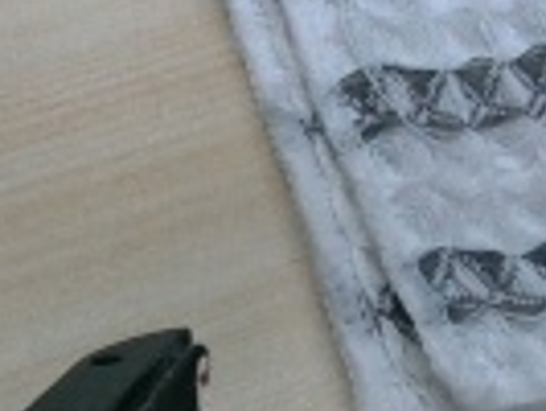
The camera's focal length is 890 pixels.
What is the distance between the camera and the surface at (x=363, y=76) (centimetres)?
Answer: roughly 15.1 centimetres
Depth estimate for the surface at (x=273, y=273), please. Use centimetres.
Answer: roughly 13.5 centimetres
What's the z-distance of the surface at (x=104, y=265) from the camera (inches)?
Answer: roughly 5.4 inches
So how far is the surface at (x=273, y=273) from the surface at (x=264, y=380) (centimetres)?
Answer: roughly 1.7 centimetres
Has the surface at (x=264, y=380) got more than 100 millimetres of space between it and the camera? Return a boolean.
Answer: true
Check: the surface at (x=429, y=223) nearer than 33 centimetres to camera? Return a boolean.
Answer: true
